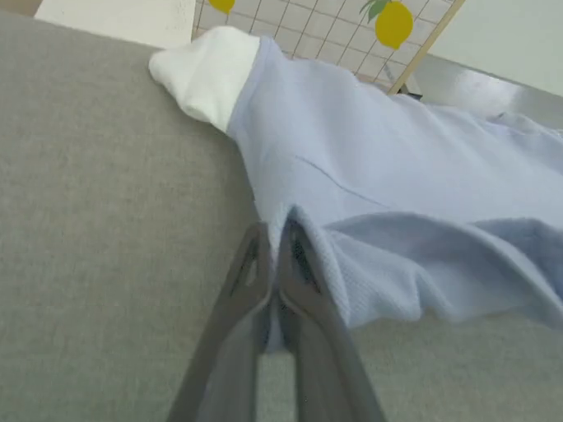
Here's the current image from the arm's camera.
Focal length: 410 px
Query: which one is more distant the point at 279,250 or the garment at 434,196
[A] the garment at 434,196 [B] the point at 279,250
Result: [A]
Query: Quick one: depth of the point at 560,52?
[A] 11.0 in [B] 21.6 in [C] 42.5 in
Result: [C]
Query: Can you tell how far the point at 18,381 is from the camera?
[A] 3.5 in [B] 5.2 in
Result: [B]
